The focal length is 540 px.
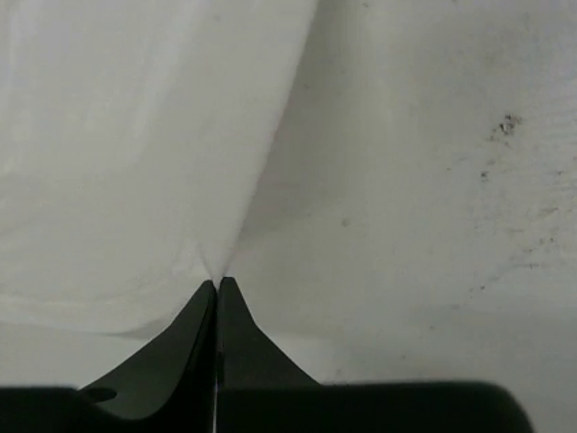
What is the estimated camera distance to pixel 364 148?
8.82 inches

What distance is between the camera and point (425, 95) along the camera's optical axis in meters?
0.211

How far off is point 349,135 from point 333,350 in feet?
0.300

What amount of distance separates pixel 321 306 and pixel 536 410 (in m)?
0.088

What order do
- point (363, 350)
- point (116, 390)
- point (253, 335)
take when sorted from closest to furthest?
1. point (116, 390)
2. point (253, 335)
3. point (363, 350)

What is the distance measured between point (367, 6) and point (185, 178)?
0.401ft

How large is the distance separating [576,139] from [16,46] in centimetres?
37.4

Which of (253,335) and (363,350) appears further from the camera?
(363,350)

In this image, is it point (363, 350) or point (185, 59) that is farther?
point (185, 59)

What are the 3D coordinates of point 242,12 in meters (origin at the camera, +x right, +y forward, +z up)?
(-0.023, 0.262, 0.100)

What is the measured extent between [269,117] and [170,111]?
0.067 meters

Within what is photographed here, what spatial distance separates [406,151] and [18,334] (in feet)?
1.011

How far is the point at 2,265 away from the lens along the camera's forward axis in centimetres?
36.3

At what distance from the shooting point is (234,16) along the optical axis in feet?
0.867

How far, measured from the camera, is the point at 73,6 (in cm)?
34.4

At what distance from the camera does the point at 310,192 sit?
237 mm

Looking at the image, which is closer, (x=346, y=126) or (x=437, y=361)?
(x=437, y=361)

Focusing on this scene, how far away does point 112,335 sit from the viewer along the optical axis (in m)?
0.310

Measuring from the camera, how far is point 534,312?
18.7 cm

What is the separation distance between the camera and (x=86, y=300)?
0.321m

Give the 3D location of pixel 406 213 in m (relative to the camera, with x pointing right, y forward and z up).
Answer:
(0.045, 0.213, 0.001)

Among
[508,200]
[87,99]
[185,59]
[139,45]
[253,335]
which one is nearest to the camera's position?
[253,335]

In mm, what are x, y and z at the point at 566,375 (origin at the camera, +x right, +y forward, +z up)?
(90, 181, -52)
